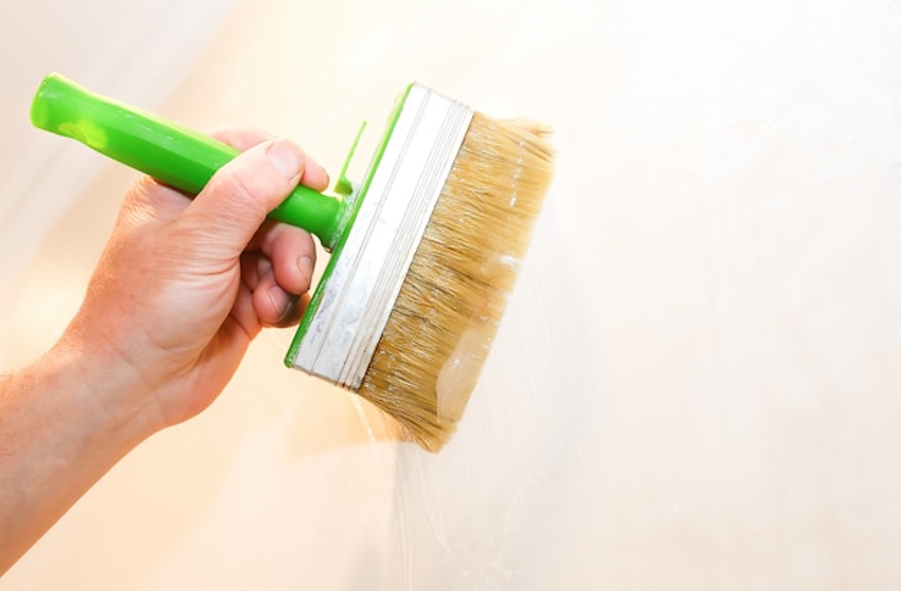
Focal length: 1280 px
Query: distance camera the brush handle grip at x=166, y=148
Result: approx. 53cm
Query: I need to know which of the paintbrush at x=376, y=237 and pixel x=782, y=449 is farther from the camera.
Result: the paintbrush at x=376, y=237
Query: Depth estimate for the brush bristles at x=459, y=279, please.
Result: approx. 56cm
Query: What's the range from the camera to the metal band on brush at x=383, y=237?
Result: approx. 54cm
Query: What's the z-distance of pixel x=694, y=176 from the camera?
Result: approx. 50cm
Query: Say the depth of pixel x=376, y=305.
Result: approx. 54cm
